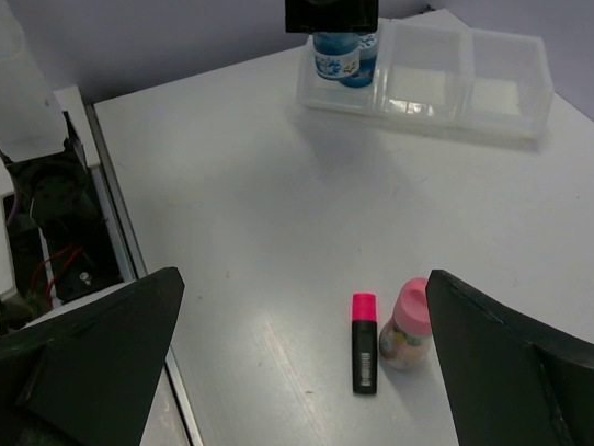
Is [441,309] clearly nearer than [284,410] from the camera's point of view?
Yes

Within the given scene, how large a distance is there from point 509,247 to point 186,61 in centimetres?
60.5

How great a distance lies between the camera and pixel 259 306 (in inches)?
18.93

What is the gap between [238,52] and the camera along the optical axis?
0.79 m

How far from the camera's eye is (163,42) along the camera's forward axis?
723 millimetres

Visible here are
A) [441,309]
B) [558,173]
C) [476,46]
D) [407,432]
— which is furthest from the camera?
[476,46]

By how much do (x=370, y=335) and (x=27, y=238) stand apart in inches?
16.97

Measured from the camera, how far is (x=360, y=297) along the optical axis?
465 mm

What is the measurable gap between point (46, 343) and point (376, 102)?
0.60 meters

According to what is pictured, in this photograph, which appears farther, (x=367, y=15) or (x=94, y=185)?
(x=94, y=185)

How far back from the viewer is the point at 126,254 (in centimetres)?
52.4

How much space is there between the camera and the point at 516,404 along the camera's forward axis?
79mm

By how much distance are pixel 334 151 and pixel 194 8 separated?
342 millimetres

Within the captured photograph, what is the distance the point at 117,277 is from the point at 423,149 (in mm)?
441

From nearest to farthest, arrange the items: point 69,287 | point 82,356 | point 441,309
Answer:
point 82,356 < point 441,309 < point 69,287

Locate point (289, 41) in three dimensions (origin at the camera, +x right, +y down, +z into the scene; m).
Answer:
(-0.013, -0.348, 0.822)

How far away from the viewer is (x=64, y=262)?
20.11 inches

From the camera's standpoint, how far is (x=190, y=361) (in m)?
0.45

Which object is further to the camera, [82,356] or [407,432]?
[407,432]

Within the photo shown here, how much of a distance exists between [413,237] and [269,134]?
26.7 centimetres

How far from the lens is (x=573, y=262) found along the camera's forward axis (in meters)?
0.50

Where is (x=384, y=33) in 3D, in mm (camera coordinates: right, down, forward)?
(137, -297, 666)

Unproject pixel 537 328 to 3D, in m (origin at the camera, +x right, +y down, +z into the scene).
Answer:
(0.051, 0.023, 0.089)
